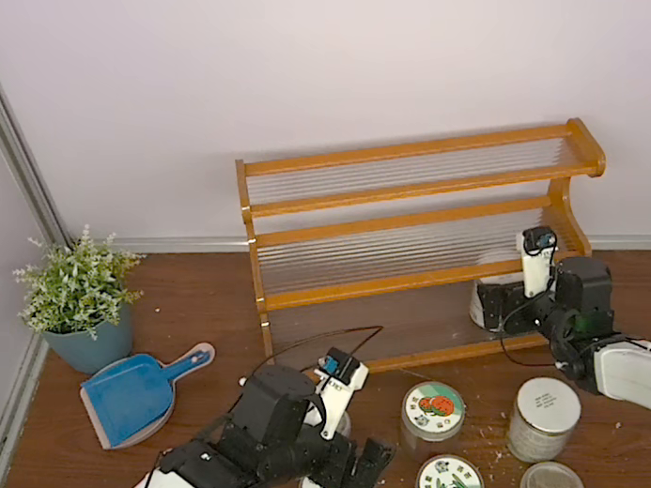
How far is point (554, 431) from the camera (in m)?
0.89
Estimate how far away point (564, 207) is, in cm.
103.8
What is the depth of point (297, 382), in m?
0.66
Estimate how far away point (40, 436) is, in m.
1.00
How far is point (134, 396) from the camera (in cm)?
103.2
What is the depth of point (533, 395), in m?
0.92
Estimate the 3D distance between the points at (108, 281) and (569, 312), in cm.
63.8
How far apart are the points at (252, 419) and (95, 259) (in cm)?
44.8
